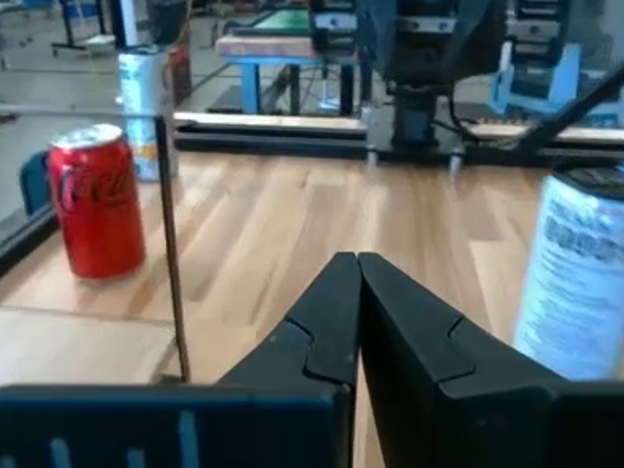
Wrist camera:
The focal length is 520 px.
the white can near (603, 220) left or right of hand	right
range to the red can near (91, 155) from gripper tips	347 mm
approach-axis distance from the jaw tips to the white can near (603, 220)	118 mm
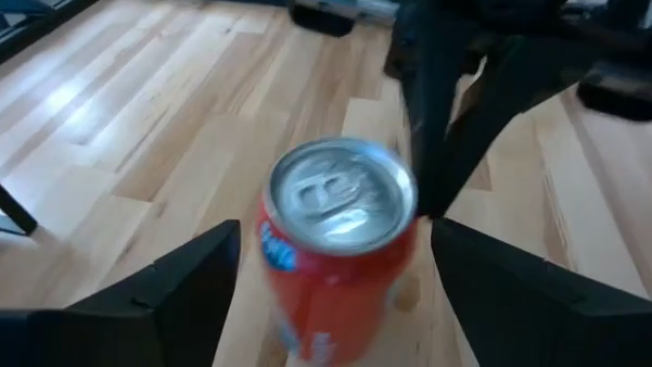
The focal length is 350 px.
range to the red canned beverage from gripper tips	10 mm
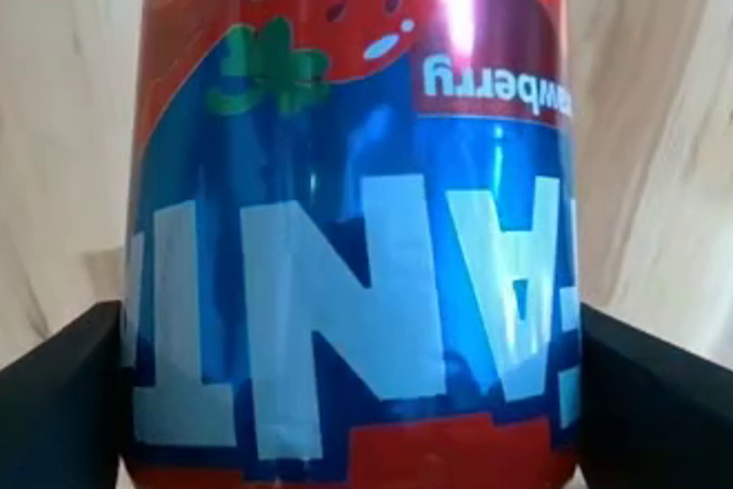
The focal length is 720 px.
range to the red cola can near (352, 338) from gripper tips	37 mm
